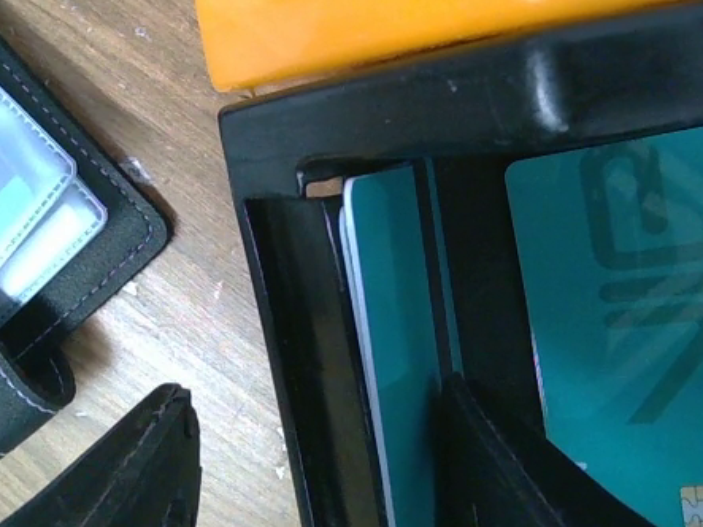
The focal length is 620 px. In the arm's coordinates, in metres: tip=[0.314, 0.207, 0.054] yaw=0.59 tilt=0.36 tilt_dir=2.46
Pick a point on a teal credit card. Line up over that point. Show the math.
Teal credit card: at (672, 246)
Where the gripper would land: (320, 415)
Gap right in the image ≈ 0.064 m
Gap up in the image ≈ 0.021 m
Image right, in the arm's axes = (cos(yaw), sin(yaw)) = (cos(0.59), sin(0.59)) = (0.831, 0.556)
Image up, in the arm's axes = (-sin(yaw), cos(yaw)) = (-0.556, 0.831)
Move = gap right × image right + gap up × image up = 0.064 × (0.831, 0.556) + 0.021 × (-0.556, 0.831) = (0.042, 0.053) m
Goal = tip + move = (0.314, 0.207) + (0.042, 0.053) = (0.356, 0.260) m
Distance to move = √(0.042² + 0.053²) = 0.068 m
Lined up to begin with (within 0.02 m)? 0.068 ≥ 0.02, so no
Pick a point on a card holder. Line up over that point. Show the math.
Card holder: at (13, 370)
Where the gripper would land: (320, 415)
Gap right in the image ≈ -0.066 m
Gap up in the image ≈ -0.005 m (as if seen from straight overhead; perspective puts the point's pixel above the landing spot)
Image right, in the arm's axes = (cos(yaw), sin(yaw)) = (cos(0.59), sin(0.59)) = (0.831, 0.556)
Image up, in the arm's axes = (-sin(yaw), cos(yaw)) = (-0.556, 0.831)
Move = gap right × image right + gap up × image up = -0.066 × (0.831, 0.556) + (-0.005) × (-0.556, 0.831) = (-0.052, -0.041) m
Goal = tip + move = (0.314, 0.207) + (-0.052, -0.041) = (0.262, 0.166) m
Distance to move = √((-0.052)² + (-0.041)²) = 0.066 m
Lined up to begin with (within 0.02 m)? 0.066 ≥ 0.02, so no
